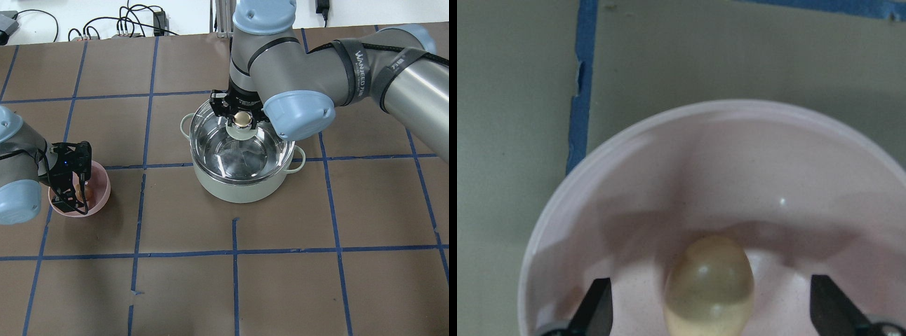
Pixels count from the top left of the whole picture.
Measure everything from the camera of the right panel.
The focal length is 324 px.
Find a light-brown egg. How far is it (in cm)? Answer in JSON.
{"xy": [710, 282], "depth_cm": 14.7}
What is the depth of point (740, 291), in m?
0.149
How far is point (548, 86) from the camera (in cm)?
17.0
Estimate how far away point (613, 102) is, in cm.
17.2
